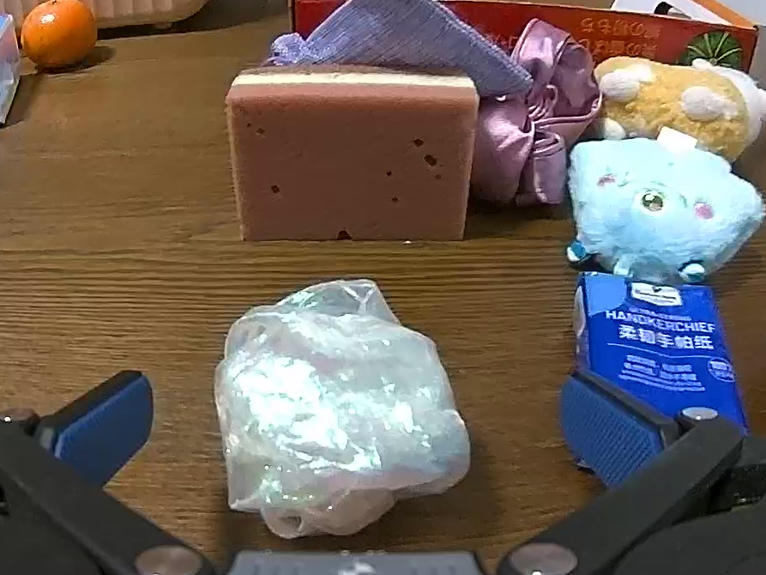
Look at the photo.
Input: To grasp the iridescent bag at (341, 409), what opening width is needed?
Output: Roughly 2.3in.
